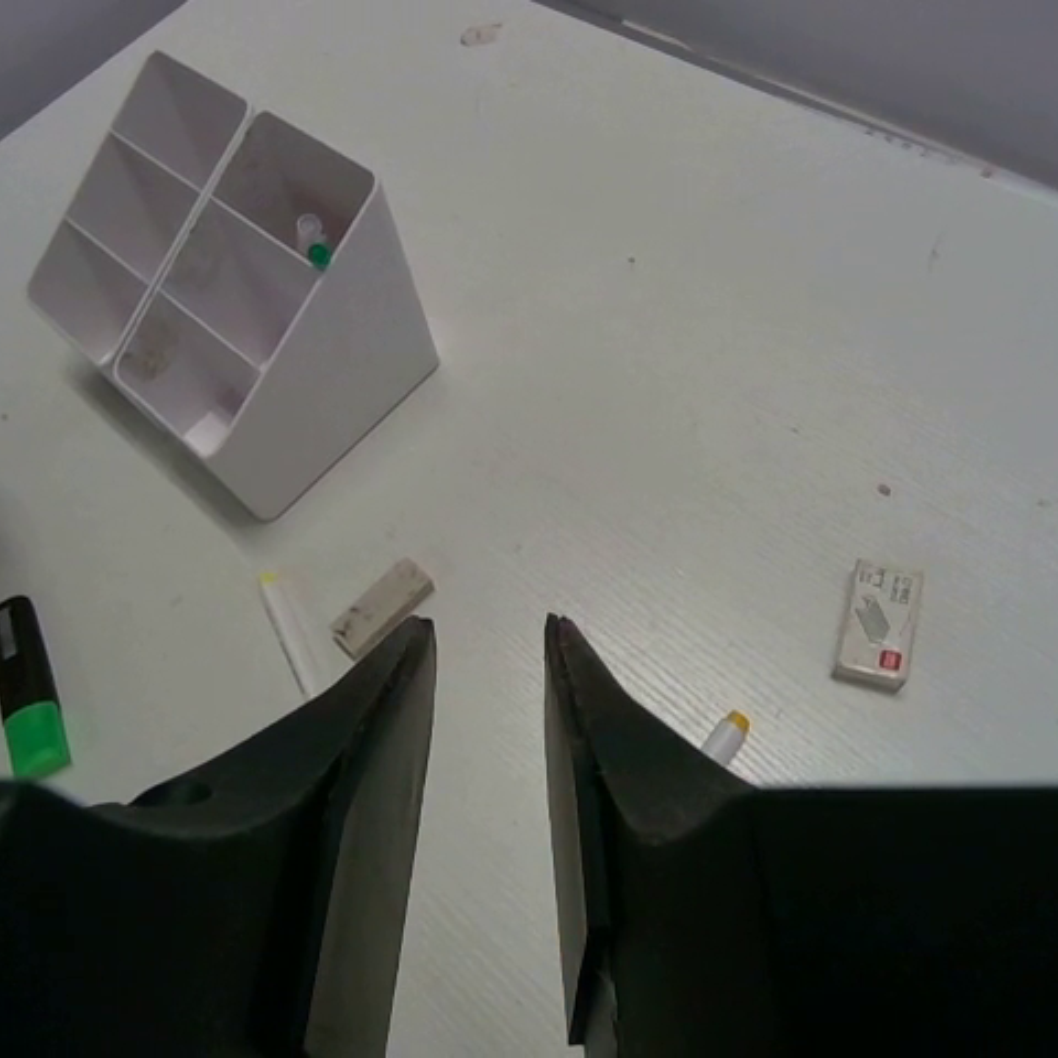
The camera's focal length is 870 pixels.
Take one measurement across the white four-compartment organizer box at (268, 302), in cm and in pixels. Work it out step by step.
True size ≈ 21.9 cm
Edges: (100, 150), (387, 410)
Apparent size = sqrt((387 - 100)^2 + (410 - 150)^2) = 387 px
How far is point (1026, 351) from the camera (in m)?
0.457
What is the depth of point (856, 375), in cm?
46.7
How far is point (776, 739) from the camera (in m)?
0.387
